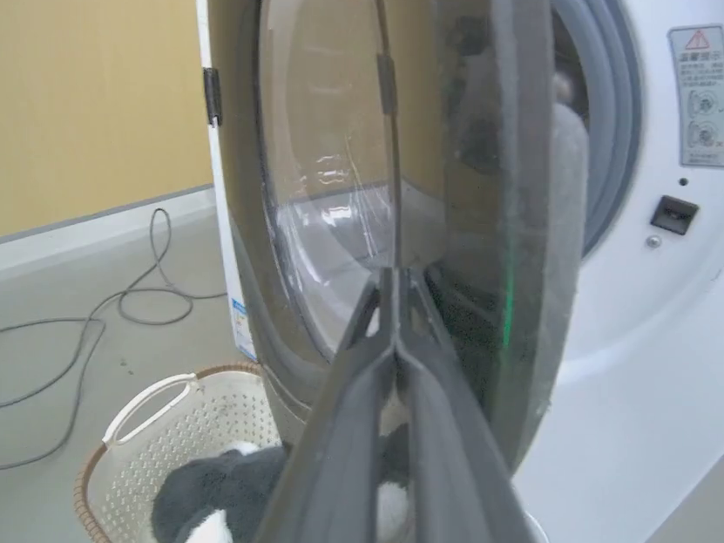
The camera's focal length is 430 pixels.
(1) In terms of distance to the camera, which is greater: the spot at pixel (692, 165) or the spot at pixel (625, 517)? Answer in a sentence.
Solution: The spot at pixel (625, 517) sits farther back.
(2) how far away is the grey-blue gasket near (617, 121) from the camera in this shot
Give it in inches. Tell me briefly.
Solution: Looks like 10.5 inches.
(3) Estimate how far from the lens the spot at pixel (57, 503) is. Give it in inches. Tell me briefly.
Solution: Approximately 22.4 inches.
(4) Which has the larger distance to the camera, the spot at pixel (204, 175) or the spot at pixel (96, 254)? Answer in a sentence.
Solution: The spot at pixel (204, 175) is deeper.
(5) how far apart the grey-blue gasket near (617, 121) and the spot at pixel (625, 233)
Give it in inches. Tell me briefly.
Solution: Just about 3.1 inches.
(6) How far away does the spot at pixel (15, 245) sit from the point where this was shot? Give it in inches. Tell me briefly.
Solution: Looks like 37.7 inches.
(7) Camera-to-spot at pixel (625, 233) range? Give it in inches. Tell me briefly.
Solution: Looks like 11.5 inches.
